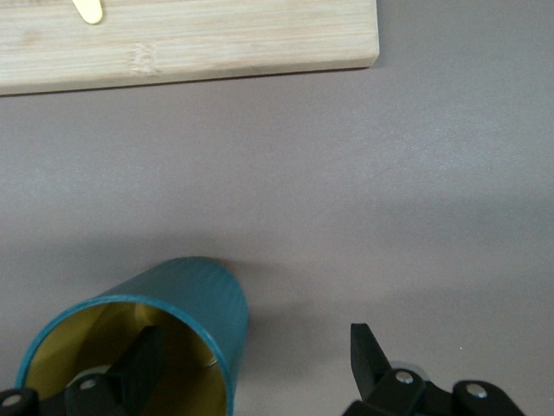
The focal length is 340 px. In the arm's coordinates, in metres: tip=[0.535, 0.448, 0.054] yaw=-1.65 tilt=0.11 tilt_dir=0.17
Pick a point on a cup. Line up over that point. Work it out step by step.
Cup: at (205, 299)
Going straight down, the gripper lands at: (264, 301)
Error right in the picture ≈ -0.022 m
Error up in the picture ≈ 0.020 m
Picture right, in the arm's axes = (cos(yaw), sin(yaw)) = (cos(-1.65), sin(-1.65)) = (-0.079, -0.997)
Picture up, in the arm's axes = (-sin(yaw), cos(yaw)) = (0.997, -0.079)
Move = error right * picture right + error up * picture up = -0.022 * (-0.079, -0.997) + 0.020 * (0.997, -0.079) = (0.022, 0.020) m
Goal = tip + move = (0.535, 0.448) + (0.022, 0.020) = (0.557, 0.468) m
Length of the move = sqrt(0.022^2 + 0.020^2) = 0.030 m
Lined up already (within 0.02 m)? 0.030 >= 0.02, so no
